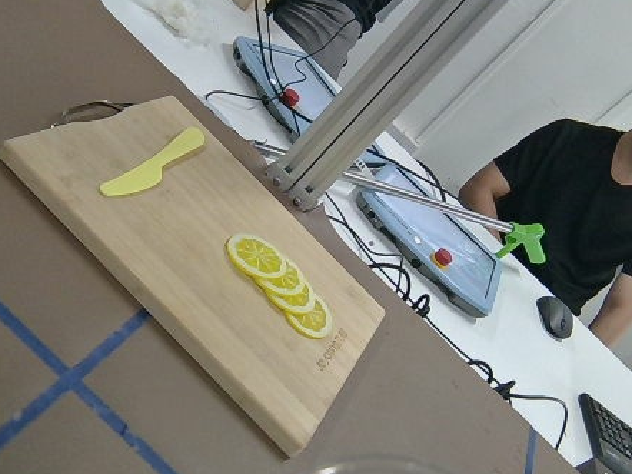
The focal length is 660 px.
- how far away is the spot at (341, 390) from the camera in this shot
A rough figure will do.
- I'd estimate 60cm.
- how about the spot at (552, 342), is it farther than 200cm from the camera
Write 1 for yes and 0 for no.
- 0
- Estimate how far from the lens the spot at (160, 466) is. A rough figure will do.
- The camera is 43cm from the spot at (160, 466).
- camera to the spot at (42, 168) longer than camera to the spot at (585, 115)? Write 1 for yes and 0 for no.
- 0
- I'm checking: the spot at (47, 196) further than 31cm from the camera? Write 1 for yes and 0 for no.
- 1
